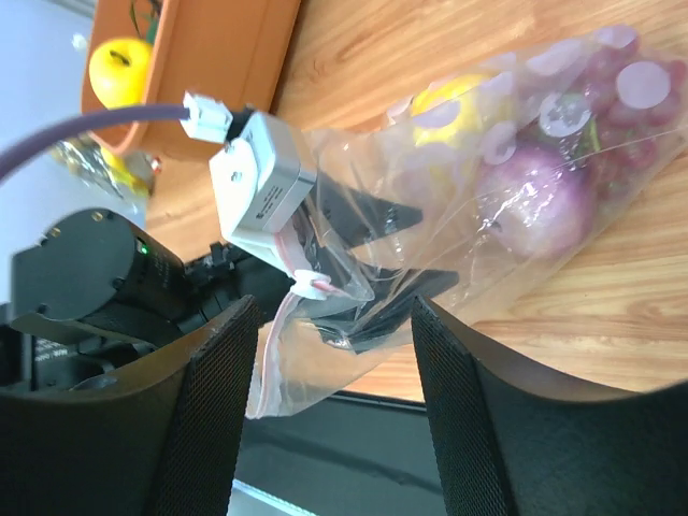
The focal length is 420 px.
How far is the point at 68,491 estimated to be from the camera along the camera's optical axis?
52mm

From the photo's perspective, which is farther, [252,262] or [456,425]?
[252,262]

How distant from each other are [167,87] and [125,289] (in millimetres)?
310

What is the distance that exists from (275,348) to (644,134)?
0.218 metres

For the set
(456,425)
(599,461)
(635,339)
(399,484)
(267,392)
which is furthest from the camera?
(399,484)

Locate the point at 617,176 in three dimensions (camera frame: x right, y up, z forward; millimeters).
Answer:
(153, 44, 226)

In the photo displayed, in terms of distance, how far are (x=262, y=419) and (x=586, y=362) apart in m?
0.367

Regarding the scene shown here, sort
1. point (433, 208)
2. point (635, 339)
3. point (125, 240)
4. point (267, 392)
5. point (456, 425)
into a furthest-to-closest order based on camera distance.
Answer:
point (635, 339) > point (433, 208) > point (267, 392) > point (125, 240) > point (456, 425)

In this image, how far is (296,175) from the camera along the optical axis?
176 mm

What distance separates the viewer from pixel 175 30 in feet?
1.318

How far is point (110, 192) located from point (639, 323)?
852 mm

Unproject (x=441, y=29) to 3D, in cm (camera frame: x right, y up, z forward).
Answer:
(9.1, 20.3, 37.0)

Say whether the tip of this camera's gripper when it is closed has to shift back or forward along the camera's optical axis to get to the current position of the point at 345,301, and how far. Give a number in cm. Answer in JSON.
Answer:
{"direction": "forward", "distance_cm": 5.5}

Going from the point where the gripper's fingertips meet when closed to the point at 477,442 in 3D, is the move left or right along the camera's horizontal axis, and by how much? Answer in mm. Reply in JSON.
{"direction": "right", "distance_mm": 29}

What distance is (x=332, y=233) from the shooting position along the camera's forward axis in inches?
8.12

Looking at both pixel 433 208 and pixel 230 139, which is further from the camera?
pixel 433 208

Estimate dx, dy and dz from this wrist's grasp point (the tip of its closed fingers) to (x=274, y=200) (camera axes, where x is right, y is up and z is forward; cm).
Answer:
(-2.7, 4.4, 3.1)

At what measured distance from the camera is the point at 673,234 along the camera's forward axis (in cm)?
24.4

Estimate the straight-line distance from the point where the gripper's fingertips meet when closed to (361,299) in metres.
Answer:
0.063

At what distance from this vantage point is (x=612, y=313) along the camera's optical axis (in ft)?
0.861

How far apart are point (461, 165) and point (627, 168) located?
88 mm

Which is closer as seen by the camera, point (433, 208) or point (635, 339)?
point (433, 208)

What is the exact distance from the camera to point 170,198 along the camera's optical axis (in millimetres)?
752

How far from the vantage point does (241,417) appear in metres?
0.122

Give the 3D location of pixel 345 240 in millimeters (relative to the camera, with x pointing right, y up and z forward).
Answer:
(3, 8, 209)

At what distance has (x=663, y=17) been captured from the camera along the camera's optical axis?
0.256 m

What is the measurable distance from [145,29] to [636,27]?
61.5 cm
